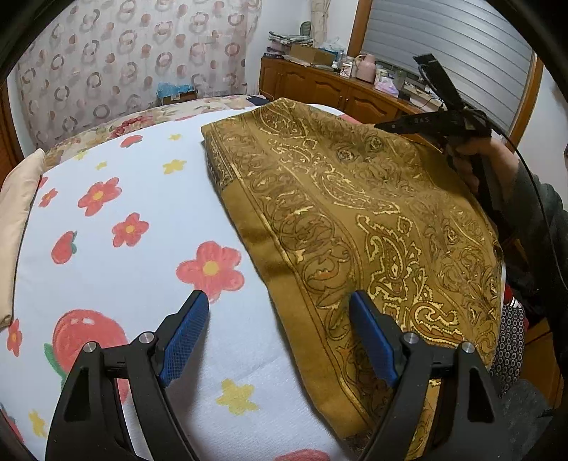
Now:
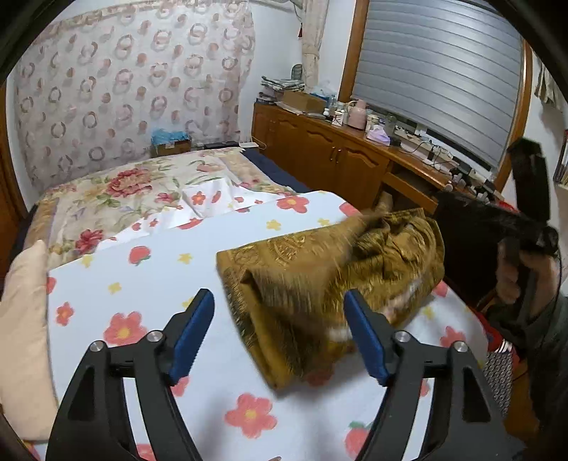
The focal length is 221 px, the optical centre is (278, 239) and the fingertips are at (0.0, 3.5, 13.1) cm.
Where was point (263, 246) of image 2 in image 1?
[248, 117]
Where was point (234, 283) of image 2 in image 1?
[213, 146]
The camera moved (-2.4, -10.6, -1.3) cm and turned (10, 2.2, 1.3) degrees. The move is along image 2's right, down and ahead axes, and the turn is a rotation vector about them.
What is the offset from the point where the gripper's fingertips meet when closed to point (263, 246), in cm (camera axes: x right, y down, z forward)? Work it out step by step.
Match in image 1: (248, 117)
Lens distortion: too large to triangulate
Estimated depth ≈ 25.4 cm
Right of the camera = (x − centre x) × depth / focal length = (263 − 278) × 25.4 / 221 = -1.7 cm
Down from the camera = (y − centre y) × depth / focal length = (246 − 239) × 25.4 / 221 = 0.8 cm
From the fingertips = (right, down, depth) − fingertips = (-1.7, 0.8, 25.4) − (0.0, 3.5, 13.1) = (-1.7, -2.7, 12.3) cm
Between the fingers? no
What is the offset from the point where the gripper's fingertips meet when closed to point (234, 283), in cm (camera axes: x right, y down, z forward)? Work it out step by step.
Match in image 1: (213, 146)
Lens distortion: too large to triangulate
Estimated depth ≈ 21.6 cm
Right of the camera ≈ -4.5 cm
Down from the camera ≈ 4.5 cm
From the fingertips = (right, down, depth) − fingertips = (-4.5, 4.5, 21.6) − (0.0, 3.5, 13.1) = (-4.5, 1.0, 8.5) cm
Between the fingers? no
